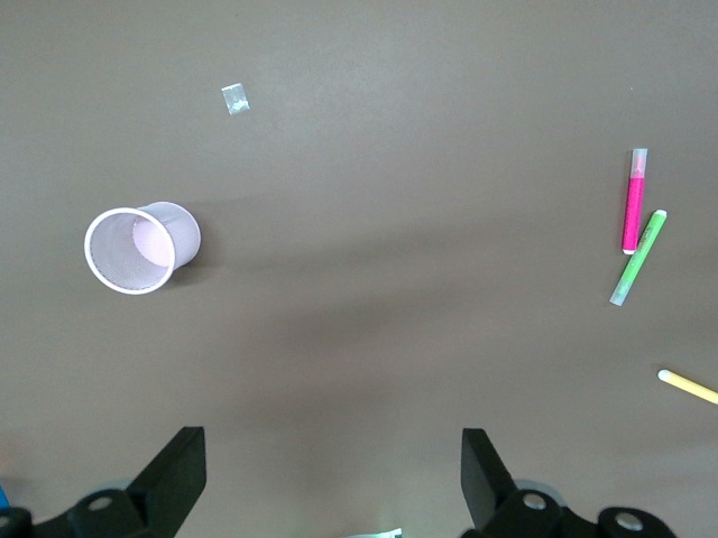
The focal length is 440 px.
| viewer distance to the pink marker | 533 mm |
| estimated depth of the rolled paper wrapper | Not in the image |
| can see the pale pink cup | Yes |
